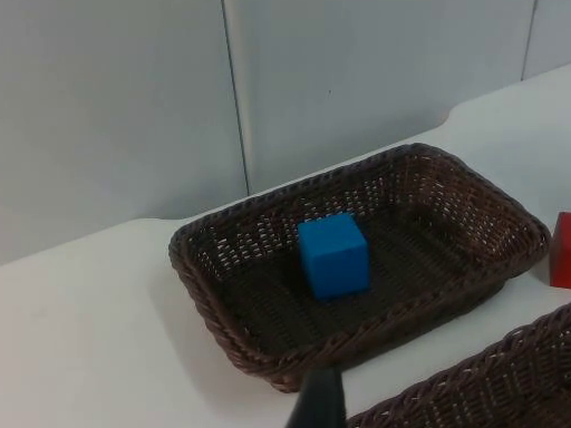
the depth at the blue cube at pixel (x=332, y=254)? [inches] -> It's about 22.4 inches away.
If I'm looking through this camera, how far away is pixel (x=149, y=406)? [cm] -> Pixel (x=149, y=406) sits about 54.6 centimetres away.
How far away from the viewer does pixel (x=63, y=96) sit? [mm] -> Close to 621 millimetres.
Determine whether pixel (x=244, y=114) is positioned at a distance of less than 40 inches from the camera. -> Yes
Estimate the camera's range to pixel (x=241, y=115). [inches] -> About 28.4 inches.
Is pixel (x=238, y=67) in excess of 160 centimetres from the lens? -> No
